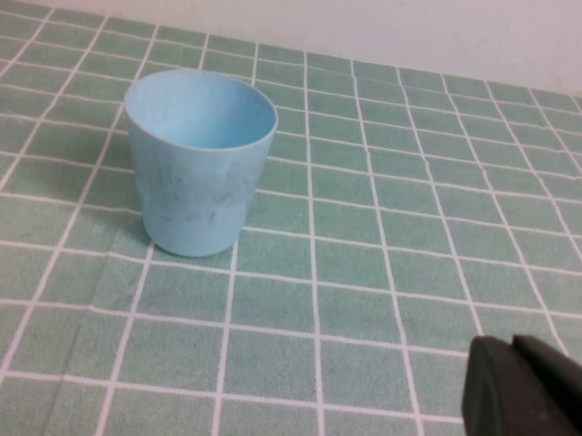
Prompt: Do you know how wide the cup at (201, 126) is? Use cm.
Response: 7.2

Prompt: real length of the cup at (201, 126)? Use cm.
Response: 10.7

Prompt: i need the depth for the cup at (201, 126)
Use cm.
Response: 34.0

